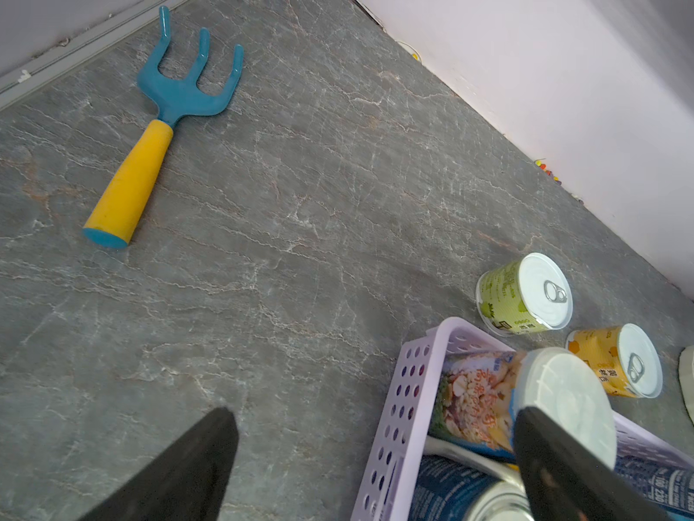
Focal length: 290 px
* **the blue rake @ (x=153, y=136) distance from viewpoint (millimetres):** 234
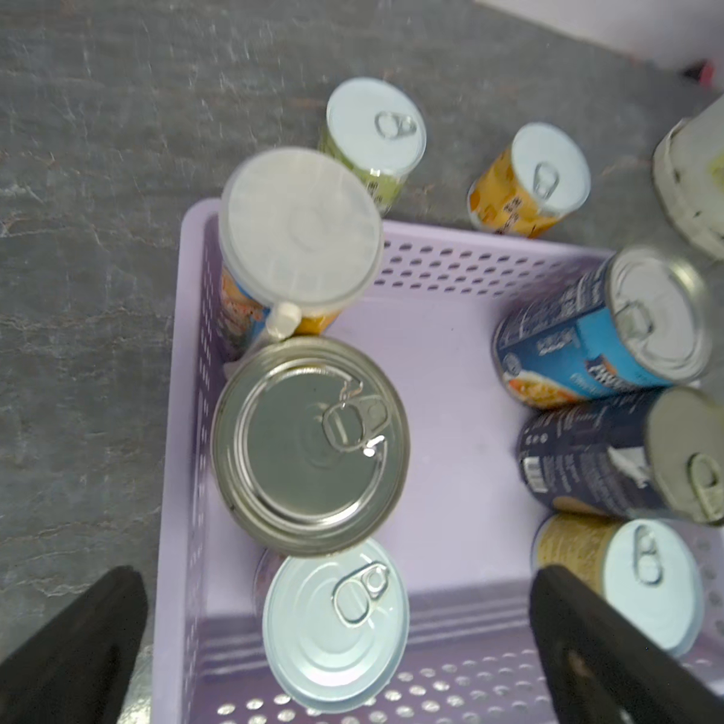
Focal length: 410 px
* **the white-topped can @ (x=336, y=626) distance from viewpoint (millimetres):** 202
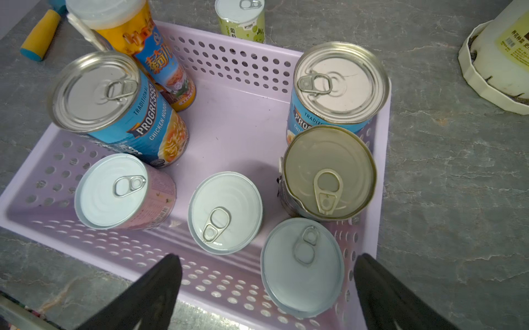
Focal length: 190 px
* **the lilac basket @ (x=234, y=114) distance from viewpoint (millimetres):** 285
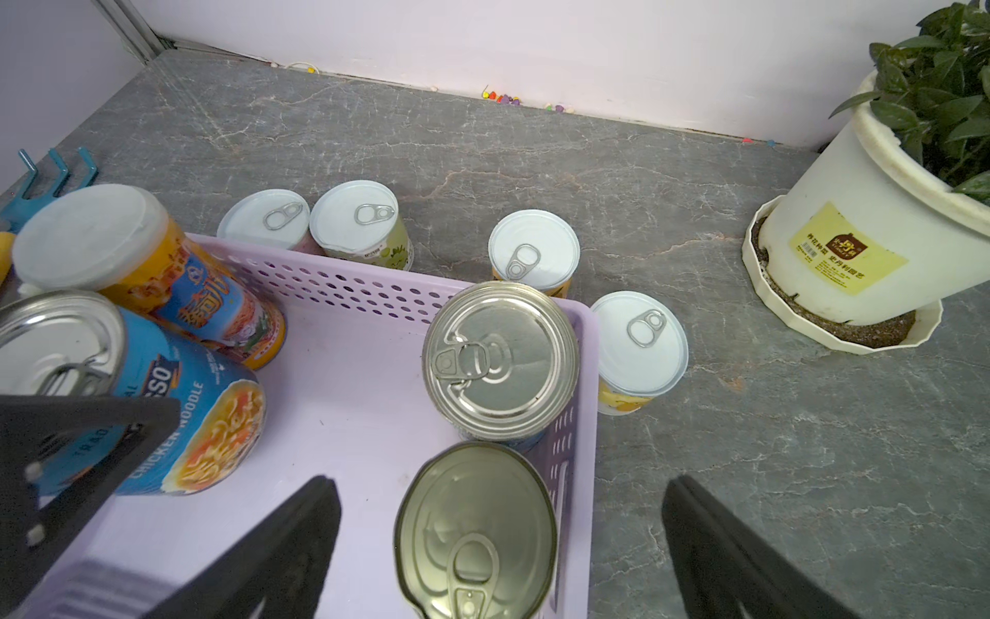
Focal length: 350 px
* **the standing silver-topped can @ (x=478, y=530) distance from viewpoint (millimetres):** 155
